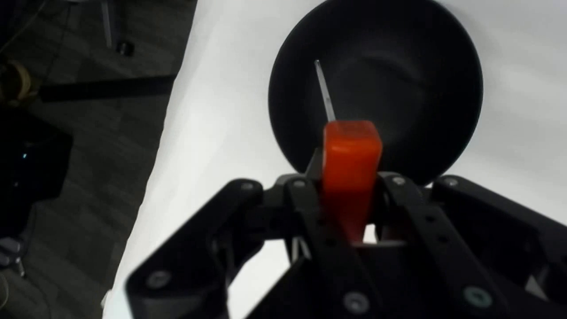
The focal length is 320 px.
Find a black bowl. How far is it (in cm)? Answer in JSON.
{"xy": [425, 89], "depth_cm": 31.2}
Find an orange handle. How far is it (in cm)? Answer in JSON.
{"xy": [352, 152], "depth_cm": 12.2}
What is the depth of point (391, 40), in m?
0.317
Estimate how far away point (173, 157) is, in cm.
44.0
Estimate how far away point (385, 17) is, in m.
0.297
